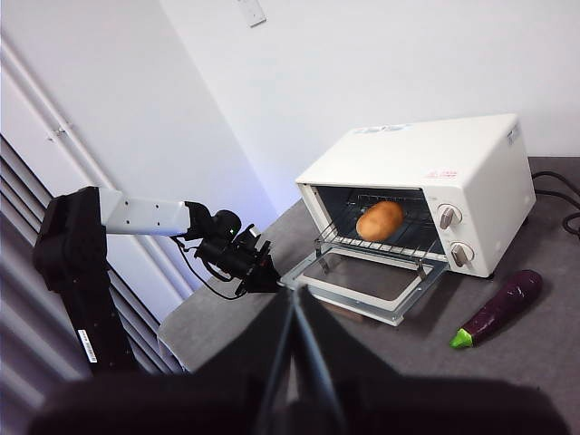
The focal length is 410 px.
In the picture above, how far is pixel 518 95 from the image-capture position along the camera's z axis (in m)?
0.84

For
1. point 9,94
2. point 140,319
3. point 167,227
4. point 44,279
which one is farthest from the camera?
point 140,319

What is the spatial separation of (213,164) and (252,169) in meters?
0.19

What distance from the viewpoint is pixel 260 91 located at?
1.43 meters

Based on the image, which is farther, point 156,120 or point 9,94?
point 156,120

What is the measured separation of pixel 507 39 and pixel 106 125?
1.29 m

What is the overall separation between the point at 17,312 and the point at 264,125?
1059 millimetres

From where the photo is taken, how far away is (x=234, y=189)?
5.880 ft

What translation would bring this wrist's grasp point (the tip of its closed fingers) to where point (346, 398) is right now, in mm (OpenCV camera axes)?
(8, 3, -69)

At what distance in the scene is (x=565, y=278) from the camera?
2.014 feet

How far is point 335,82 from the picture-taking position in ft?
3.82

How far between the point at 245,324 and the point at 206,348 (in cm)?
9.1

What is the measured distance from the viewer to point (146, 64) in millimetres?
1518

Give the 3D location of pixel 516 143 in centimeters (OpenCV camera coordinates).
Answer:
(35.3, -11.7, 66.4)

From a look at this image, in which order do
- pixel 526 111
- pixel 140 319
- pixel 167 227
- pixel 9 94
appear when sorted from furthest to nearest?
pixel 140 319
pixel 9 94
pixel 526 111
pixel 167 227

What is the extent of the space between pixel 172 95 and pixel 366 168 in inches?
43.52

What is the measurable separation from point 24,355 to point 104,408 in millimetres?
1674

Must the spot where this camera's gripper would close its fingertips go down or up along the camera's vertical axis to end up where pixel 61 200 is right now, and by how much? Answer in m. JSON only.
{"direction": "up", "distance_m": 0.048}

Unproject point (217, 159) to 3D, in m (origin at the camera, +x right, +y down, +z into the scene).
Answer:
(-0.339, -0.241, 1.725)

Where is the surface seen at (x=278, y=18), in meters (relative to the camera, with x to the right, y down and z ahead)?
(-0.053, -0.562, 1.166)

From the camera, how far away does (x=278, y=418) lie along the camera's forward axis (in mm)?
98

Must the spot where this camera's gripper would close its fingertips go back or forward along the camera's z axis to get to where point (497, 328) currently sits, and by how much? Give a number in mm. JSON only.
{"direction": "forward", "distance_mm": 449}

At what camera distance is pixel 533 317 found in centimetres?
58.7

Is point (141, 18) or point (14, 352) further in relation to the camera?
point (141, 18)

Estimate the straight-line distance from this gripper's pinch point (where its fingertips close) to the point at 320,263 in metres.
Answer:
0.78

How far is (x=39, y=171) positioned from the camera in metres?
1.38

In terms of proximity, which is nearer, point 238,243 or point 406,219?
point 406,219
